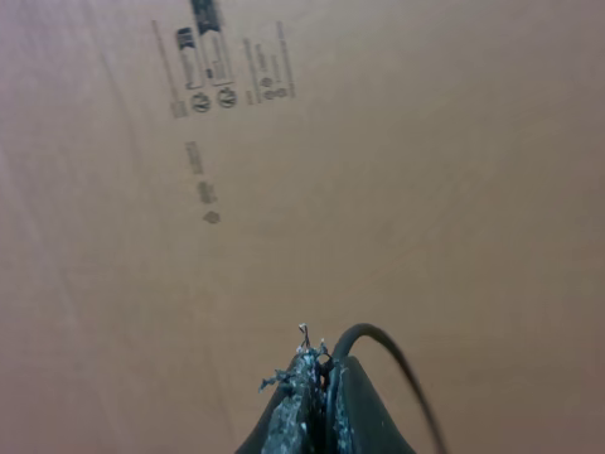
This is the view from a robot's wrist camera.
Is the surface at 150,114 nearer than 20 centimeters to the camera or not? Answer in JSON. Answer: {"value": false}
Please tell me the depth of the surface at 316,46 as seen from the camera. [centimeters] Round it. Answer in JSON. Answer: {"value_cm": 31}
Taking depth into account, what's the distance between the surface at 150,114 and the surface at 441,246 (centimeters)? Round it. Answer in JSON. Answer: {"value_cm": 28}
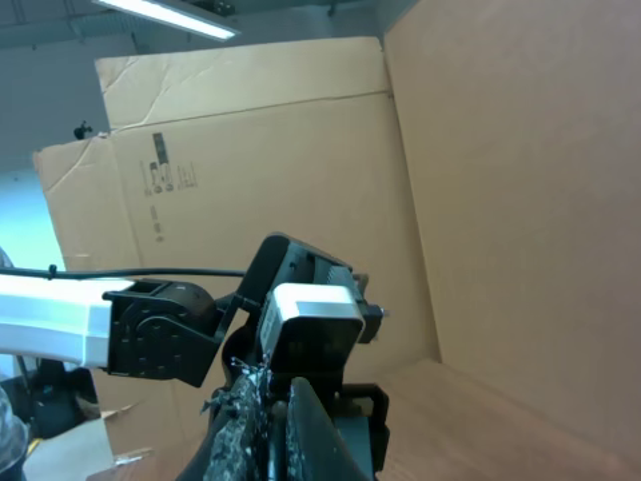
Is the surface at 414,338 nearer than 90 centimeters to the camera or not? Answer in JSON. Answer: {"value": false}
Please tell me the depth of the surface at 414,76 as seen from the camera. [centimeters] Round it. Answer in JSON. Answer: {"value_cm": 86}
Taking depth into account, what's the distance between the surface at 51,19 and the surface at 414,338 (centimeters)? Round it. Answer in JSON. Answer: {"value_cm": 323}
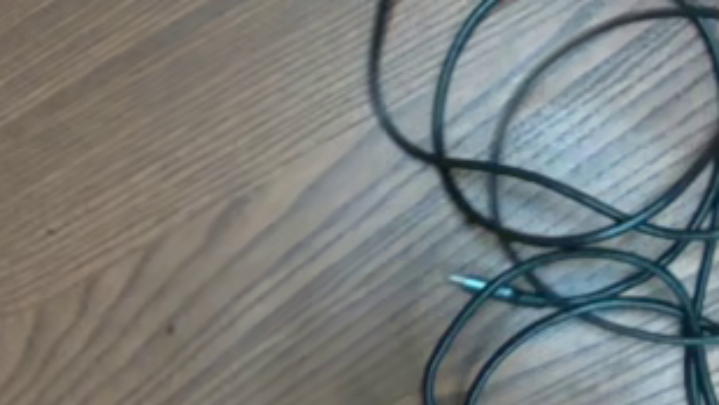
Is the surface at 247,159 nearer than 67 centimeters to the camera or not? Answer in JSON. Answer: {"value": true}
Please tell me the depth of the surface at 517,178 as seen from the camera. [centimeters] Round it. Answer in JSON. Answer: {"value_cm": 34}
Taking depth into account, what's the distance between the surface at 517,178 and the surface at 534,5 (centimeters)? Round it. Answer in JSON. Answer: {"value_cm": 8}
